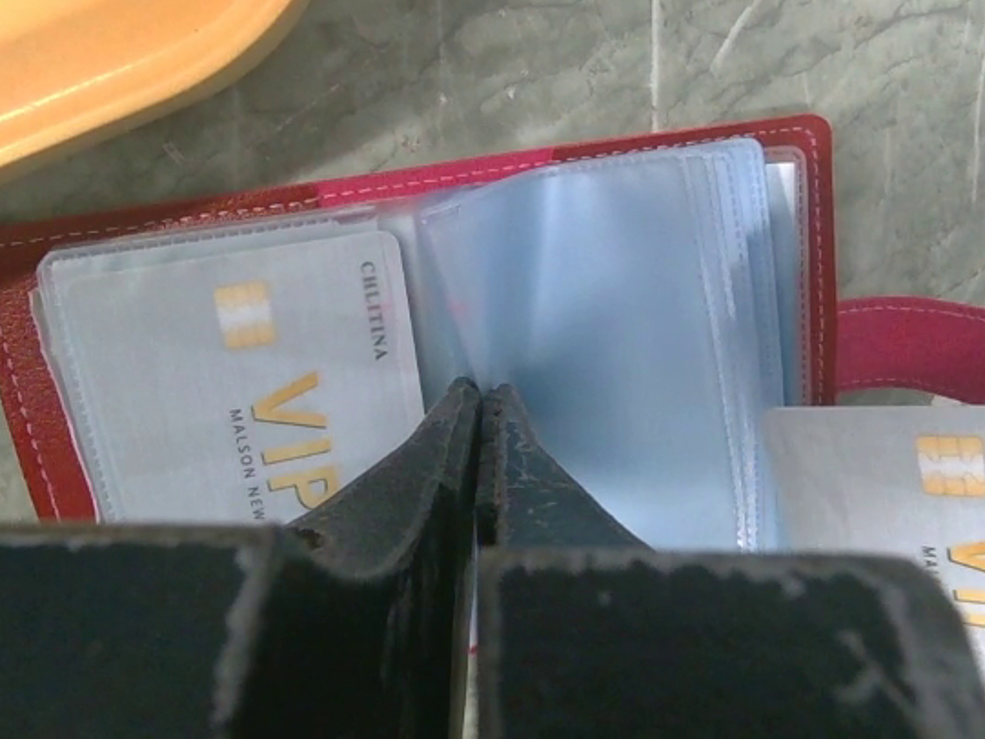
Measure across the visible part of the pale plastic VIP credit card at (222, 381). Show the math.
True size ≈ 6.0 cm
Edge pixels: (64, 396), (416, 364)
Size in pixels = √((416 − 64)² + (396 − 364)²) = 353 px
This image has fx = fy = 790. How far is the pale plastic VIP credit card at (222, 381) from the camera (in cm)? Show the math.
Distance = focal length × true size ÷ size in pixels = 790 × 6.0 ÷ 353 = 13.4 cm
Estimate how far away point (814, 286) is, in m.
0.17
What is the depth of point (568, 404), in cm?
14.9
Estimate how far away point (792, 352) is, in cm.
15.7
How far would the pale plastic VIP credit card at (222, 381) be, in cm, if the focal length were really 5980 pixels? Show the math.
Distance = focal length × true size ÷ size in pixels = 5980 × 6.0 ÷ 353 = 101.6 cm
